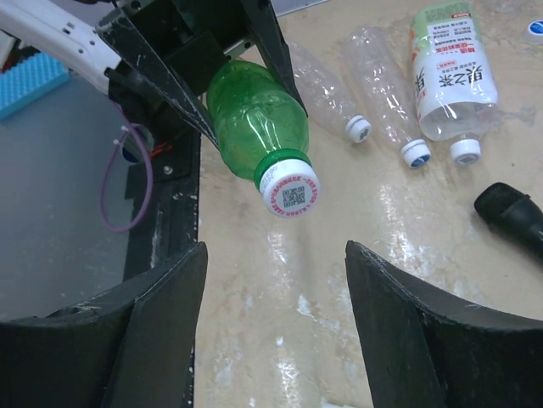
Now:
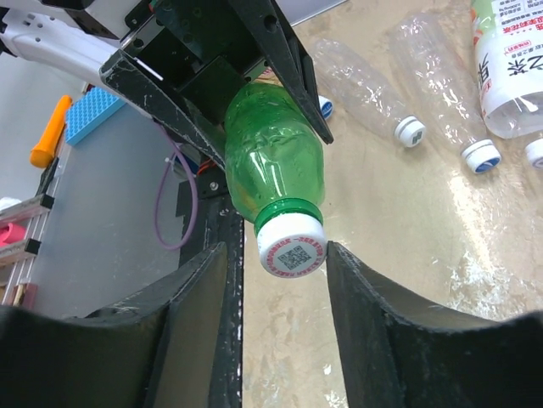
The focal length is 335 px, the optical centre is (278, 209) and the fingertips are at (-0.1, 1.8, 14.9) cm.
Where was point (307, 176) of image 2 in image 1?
[297, 134]
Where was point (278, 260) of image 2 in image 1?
[281, 197]
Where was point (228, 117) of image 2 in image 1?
[213, 88]
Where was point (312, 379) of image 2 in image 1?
[265, 350]
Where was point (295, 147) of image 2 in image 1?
[286, 111]
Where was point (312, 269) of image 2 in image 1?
[303, 211]
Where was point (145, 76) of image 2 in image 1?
[142, 36]
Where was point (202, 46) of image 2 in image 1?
[195, 18]
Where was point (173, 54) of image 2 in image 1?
[162, 23]
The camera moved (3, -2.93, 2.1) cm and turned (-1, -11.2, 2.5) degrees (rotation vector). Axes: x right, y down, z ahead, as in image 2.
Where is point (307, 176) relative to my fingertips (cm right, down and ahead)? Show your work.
Same point in image 1: (297, 134)
Lens distortion: small
Without the rotation = (297, 134) rotated by (1, 11.2, -2.5) degrees = (361, 123)
Disparity in x = 361 - 307 = 54 px
Pixels from centre = 361 - 278 = 83 px
Depth = (focal length × move right - pixels from centre × move ahead) / disparity = (335 × 3 - 83 × 2.1) / 54 = (1005 - 174.3) / 54 = 830.7 / 54 = 15.4 cm
Right of the camera = (x - centre x) × depth / focal length = (307 - 278) × 15.4 / 335 = 1.3 cm
Down from the camera = (y - centre y) × depth / focal length = (176 - 209) × 15.4 / 335 = -1.5 cm
From the fingertips = (right, down, depth) - fingertips = (1.3, -1.5, 15.4) - (-0.1, 1.8, 14.9) = (1.4, -3.3, 0.5) cm
Is that point where the fingertips would close? no
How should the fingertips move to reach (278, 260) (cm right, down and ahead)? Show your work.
Same point in image 1: (281, 197)
Lens distortion: small
Without the rotation = (281, 197) rotated by (1, 11.2, -2.5) degrees = (347, 189)
Disparity in y = 189 - 260 = -71 px
Pixels from centre = 189 - 209 = -20 px
Depth = (focal length × move down - pixels from centre × move ahead) / disparity = (335 × (-2.93) - (-20) × 2.1) / (-71) = (-981.55 - (-42)) / (-71) = -939.55 / (-71) = 13.2 cm
Right of the camera = (x - centre x) × depth / focal length = (278 - 278) × 13.2 / 335 = 0.0 cm
Down from the camera = (y - centre y) × depth / focal length = (260 - 209) × 13.2 / 335 = 2.0 cm
From the fingertips = (right, down, depth) - fingertips = (0.0, 2.0, 13.2) - (-0.1, 1.8, 14.9) = (0.1, 0.2, -1.7) cm
Is that point where the fingertips would close? maybe
